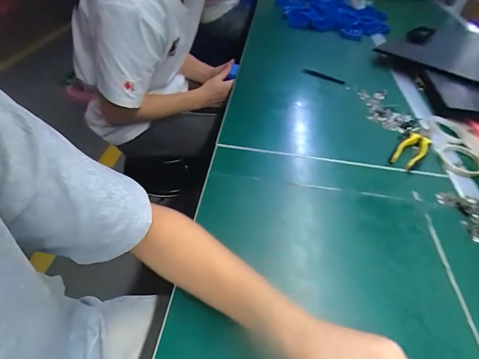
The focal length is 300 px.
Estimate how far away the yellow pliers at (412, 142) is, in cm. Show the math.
Edge pixels: (416, 131), (392, 164)
Actual size across the line of sight ~ 8.3 cm
Size in the image = sqrt((416 - 392)**2 + (164 - 131)**2) = 41 px
Distance from the camera = focal length * actual size / size in the image = 300 * 8.3 / 41 = 60.7 cm
